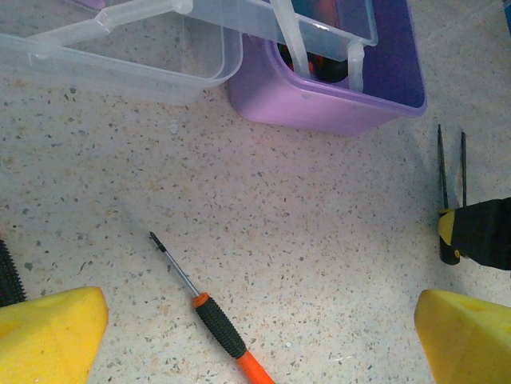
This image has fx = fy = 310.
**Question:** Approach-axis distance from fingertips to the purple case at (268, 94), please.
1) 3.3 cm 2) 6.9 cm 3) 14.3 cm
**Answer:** 3

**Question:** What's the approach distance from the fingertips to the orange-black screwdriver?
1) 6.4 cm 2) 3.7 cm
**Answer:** 1

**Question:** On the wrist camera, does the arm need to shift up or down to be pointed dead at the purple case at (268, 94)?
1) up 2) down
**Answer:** 1

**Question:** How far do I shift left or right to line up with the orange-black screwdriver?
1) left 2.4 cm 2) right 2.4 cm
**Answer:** 1

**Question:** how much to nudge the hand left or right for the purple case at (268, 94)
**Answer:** Right 0.5 cm.

